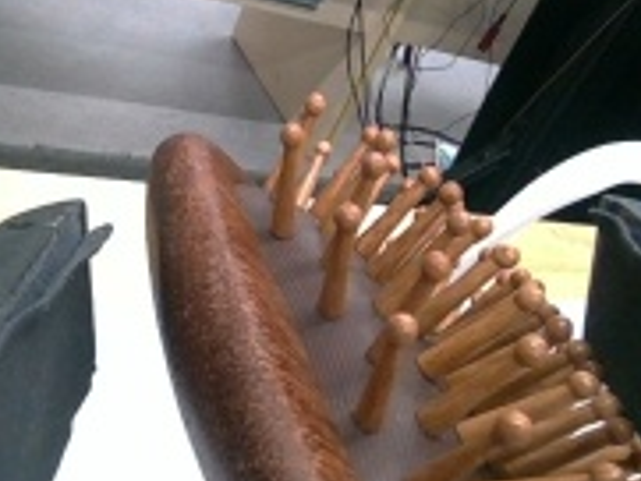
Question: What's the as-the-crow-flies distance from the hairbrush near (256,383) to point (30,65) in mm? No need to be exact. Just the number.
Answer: 1650

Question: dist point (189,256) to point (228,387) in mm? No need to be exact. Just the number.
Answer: 15

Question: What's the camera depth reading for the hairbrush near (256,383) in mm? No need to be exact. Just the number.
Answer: 63

